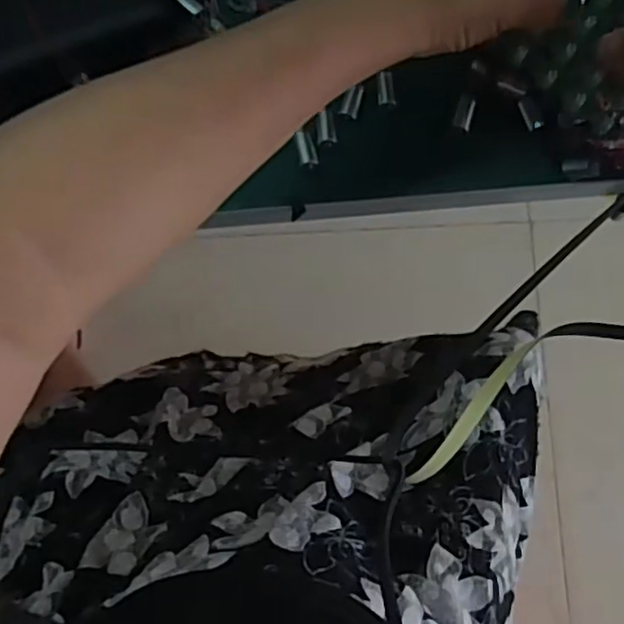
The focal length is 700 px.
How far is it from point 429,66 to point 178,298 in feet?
2.62

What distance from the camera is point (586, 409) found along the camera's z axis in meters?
1.01

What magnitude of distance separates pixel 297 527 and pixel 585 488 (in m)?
0.69

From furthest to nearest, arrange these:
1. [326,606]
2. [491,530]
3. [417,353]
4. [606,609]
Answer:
1. [606,609]
2. [417,353]
3. [491,530]
4. [326,606]

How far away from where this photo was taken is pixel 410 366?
2.309 ft

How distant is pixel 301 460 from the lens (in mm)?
594

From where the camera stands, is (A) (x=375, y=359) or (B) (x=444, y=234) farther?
(B) (x=444, y=234)

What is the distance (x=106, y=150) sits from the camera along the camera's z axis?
25.2 cm

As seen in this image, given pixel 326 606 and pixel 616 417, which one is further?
pixel 616 417

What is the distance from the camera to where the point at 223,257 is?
1.15m

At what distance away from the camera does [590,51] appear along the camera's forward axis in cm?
35.9

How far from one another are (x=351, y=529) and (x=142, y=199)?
12.54 inches

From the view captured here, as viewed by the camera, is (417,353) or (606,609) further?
(606,609)

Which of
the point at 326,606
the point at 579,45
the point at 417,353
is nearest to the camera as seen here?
the point at 579,45

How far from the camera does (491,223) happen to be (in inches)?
43.16

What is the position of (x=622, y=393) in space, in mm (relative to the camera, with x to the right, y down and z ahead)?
(460, 119, 977)

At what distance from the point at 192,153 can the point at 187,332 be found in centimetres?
90.0

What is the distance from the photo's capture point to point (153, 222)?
10.61 inches

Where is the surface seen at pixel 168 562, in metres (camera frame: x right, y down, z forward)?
(-0.090, 0.162, 0.455)

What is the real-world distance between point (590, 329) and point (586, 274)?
373 millimetres

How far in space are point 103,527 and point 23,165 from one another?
38.6 centimetres

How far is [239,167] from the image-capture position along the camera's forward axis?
290mm

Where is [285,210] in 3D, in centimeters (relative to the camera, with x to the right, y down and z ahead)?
(-1.2, -5.3, 40.0)
